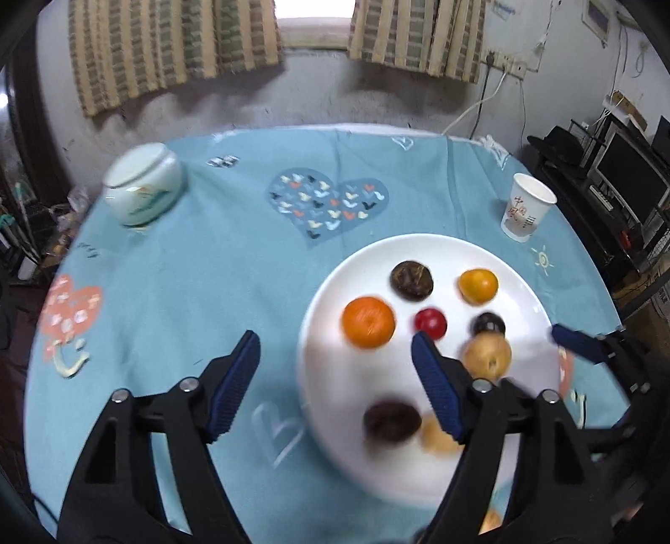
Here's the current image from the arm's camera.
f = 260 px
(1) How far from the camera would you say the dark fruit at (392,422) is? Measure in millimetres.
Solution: 157mm from the camera.
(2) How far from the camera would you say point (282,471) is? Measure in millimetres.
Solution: 154mm from the camera.
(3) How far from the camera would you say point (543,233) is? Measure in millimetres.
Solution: 311mm from the camera.
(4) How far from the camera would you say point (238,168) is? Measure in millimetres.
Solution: 359mm from the camera.
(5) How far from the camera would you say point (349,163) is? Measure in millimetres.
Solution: 374mm from the camera.
